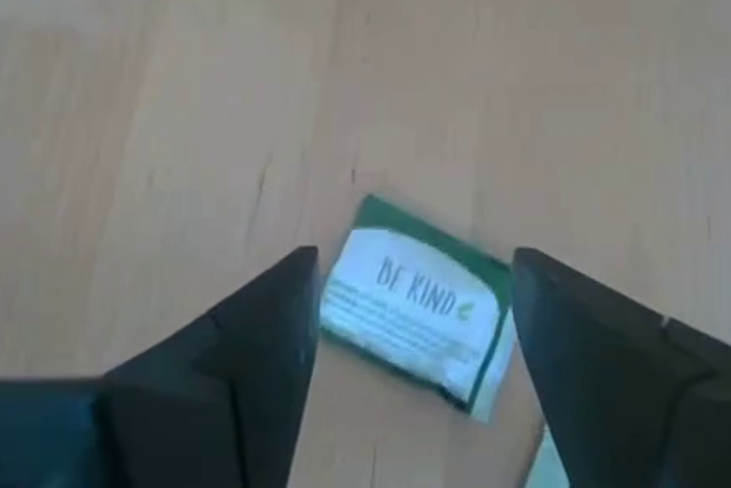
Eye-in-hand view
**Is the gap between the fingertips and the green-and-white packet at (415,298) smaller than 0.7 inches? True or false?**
false

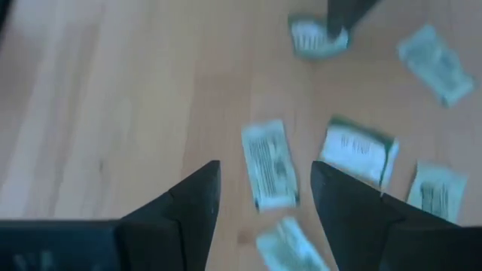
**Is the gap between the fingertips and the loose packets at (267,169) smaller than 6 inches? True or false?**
true

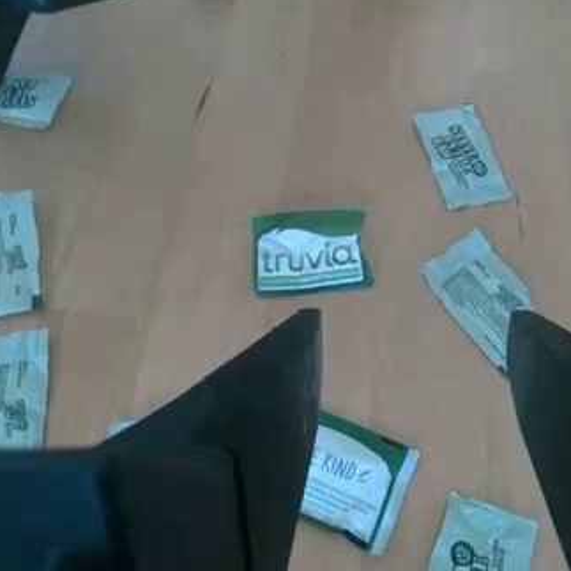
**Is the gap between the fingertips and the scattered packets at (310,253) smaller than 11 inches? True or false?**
true

